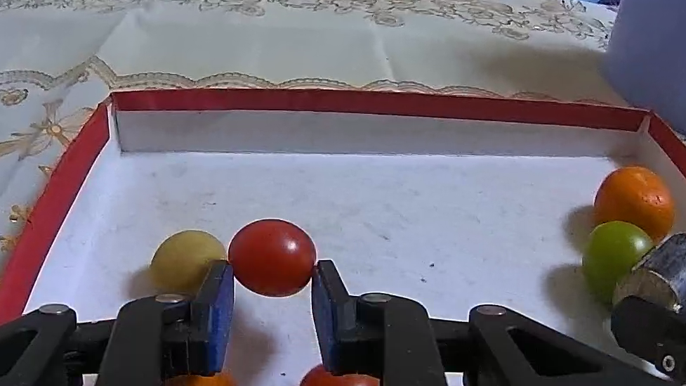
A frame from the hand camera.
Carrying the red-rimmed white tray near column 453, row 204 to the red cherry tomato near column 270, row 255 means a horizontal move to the left in the frame.
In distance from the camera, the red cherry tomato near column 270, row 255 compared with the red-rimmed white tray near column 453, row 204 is closer.
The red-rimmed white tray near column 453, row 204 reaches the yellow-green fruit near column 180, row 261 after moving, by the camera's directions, 11.9 cm left, 1.3 cm down and 5.8 cm back.
